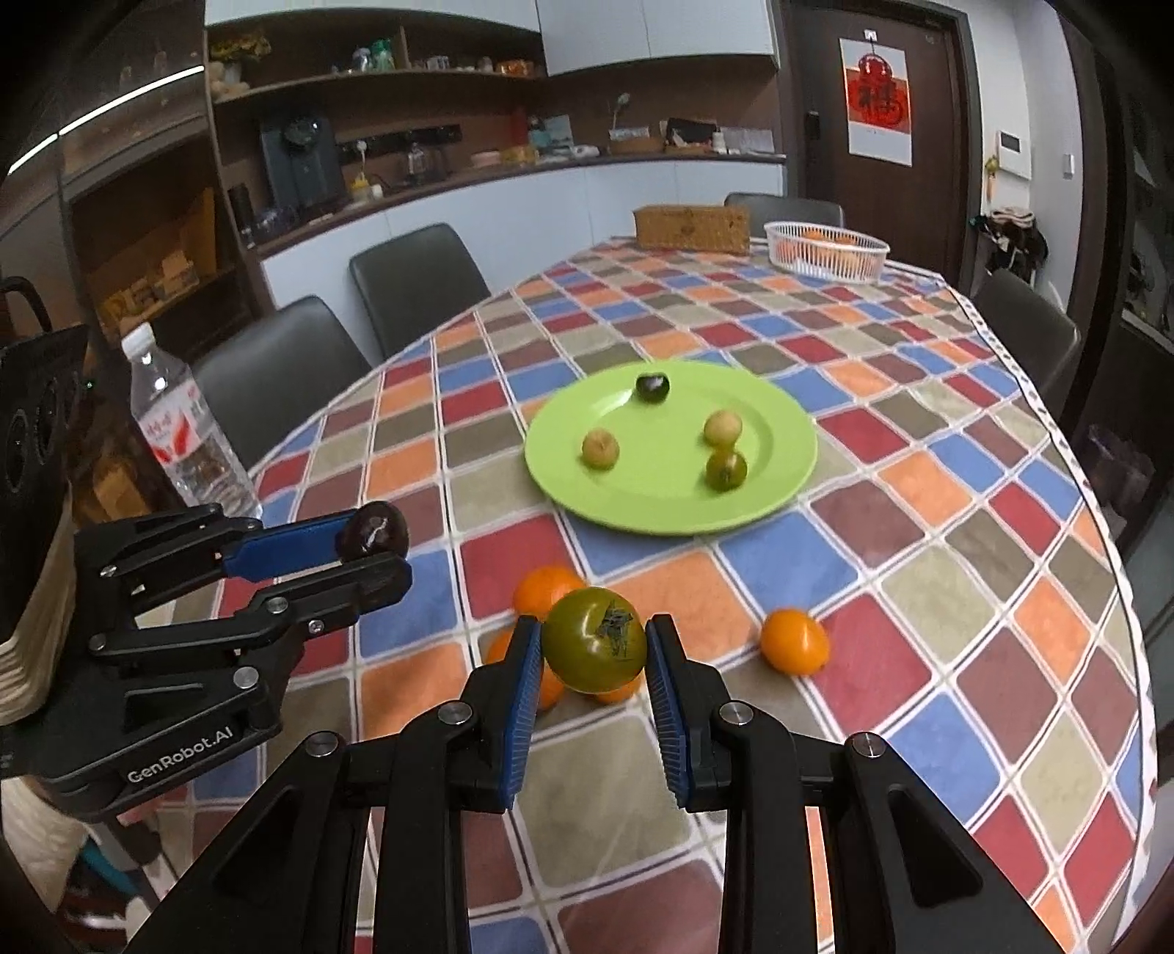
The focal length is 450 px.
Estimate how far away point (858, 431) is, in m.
0.334
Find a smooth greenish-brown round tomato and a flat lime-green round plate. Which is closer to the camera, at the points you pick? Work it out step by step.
Smooth greenish-brown round tomato: at (595, 639), depth ~ 10.9 cm
Flat lime-green round plate: at (778, 469), depth ~ 29.1 cm
Compare the depths: 10.9 < 29.1
Answer: smooth greenish-brown round tomato
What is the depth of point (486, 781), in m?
0.064
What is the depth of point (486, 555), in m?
0.285
